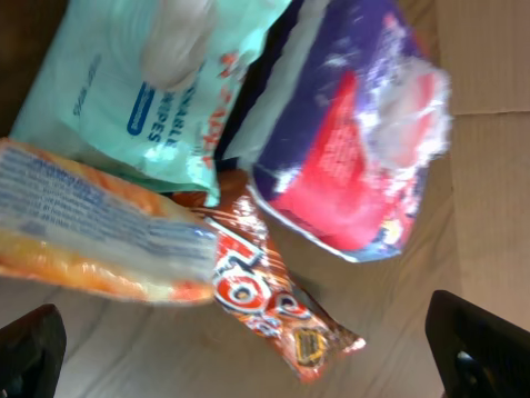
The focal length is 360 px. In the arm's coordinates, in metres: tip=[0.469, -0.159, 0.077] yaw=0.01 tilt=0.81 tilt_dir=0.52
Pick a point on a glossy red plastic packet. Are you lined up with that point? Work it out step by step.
Glossy red plastic packet: pixel (257, 292)
Where the gripper would land if lowered vertically: (175, 302)
Error right in the picture: about 0.061 m
Error up in the picture: about -0.017 m, ignoring height (the point only appears above the landing spot because of the viewpoint)
Picture right, in the arm's axes = (cos(yaw), sin(yaw)) = (cos(0.01), sin(0.01)) = (1.000, 0.010)
Picture up, in the arm's axes = (-sin(yaw), cos(yaw)) = (-0.010, 1.000)
Move = error right * picture right + error up * picture up = 0.061 * (1.000, 0.010) + (-0.017) * (-0.010, 1.000) = (0.061, -0.016) m
New position = tip + move = (0.469, -0.159) + (0.061, -0.016) = (0.530, -0.175) m
Distance to move = sqrt(0.061^2 + (-0.016)^2) = 0.063 m
Lined up (within 0.02 m)? 0.063 >= 0.02, so no
